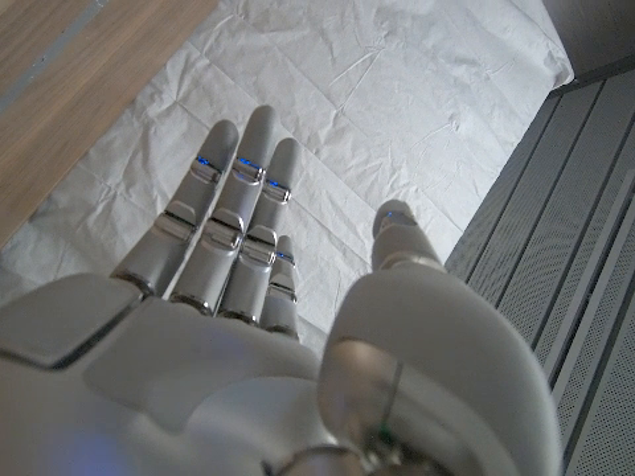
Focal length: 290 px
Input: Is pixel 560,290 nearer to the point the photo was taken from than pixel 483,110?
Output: No.
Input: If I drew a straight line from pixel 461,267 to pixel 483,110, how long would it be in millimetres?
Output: ~1007 mm.
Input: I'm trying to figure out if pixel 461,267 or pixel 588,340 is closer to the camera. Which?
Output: Pixel 588,340.
